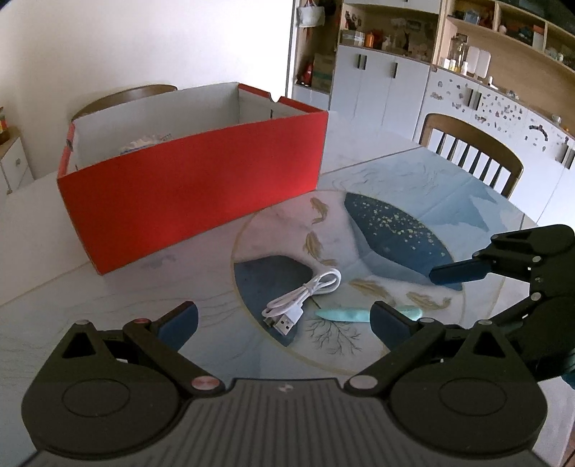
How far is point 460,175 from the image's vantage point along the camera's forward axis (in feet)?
1.538

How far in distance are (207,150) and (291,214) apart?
0.128 meters

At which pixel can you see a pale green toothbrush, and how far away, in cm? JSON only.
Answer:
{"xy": [345, 315], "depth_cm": 20.9}

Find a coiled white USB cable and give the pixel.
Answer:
[299,300]

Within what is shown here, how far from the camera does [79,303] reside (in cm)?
18.7

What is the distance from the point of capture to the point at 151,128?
0.345 metres

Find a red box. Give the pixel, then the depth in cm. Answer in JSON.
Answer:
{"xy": [191, 194], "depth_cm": 23.2}

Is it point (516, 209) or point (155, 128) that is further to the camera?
point (516, 209)

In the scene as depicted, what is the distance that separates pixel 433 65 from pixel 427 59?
17.2 cm

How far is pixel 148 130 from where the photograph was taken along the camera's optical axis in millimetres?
343

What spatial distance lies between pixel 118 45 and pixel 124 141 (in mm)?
794

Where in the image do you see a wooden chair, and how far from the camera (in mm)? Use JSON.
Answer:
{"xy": [480, 139], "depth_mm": 781}

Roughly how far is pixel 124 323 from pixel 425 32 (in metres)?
2.794

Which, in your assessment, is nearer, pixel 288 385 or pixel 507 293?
pixel 288 385

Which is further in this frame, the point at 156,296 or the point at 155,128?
the point at 155,128

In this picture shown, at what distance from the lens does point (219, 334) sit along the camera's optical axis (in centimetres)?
19.0

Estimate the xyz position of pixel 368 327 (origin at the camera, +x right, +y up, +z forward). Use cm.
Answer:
(6.7, -7.1, 20.3)

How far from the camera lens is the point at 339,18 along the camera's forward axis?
193.7cm

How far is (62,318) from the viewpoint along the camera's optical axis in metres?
0.172

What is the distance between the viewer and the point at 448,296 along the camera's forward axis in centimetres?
23.1

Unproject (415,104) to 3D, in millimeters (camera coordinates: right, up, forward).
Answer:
(1059, 1105, 1811)
